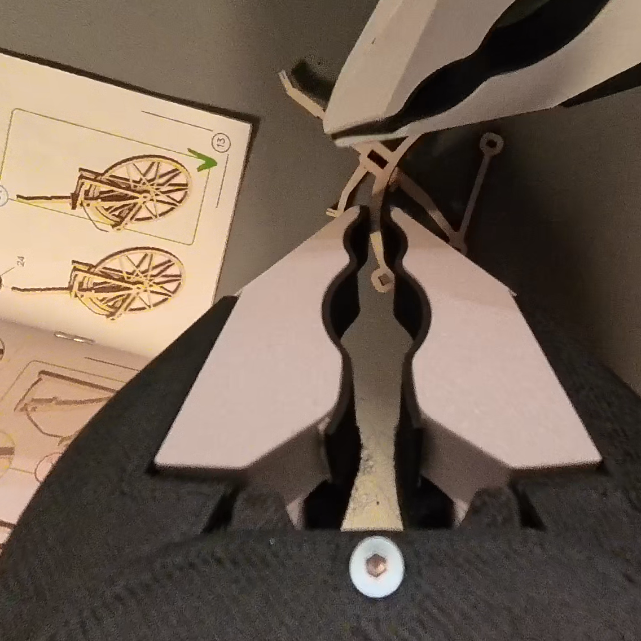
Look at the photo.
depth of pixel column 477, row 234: 15.0 centimetres.
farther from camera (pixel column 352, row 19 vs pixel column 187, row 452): Pixel column 352, row 19.
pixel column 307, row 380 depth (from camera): 8.0 centimetres.
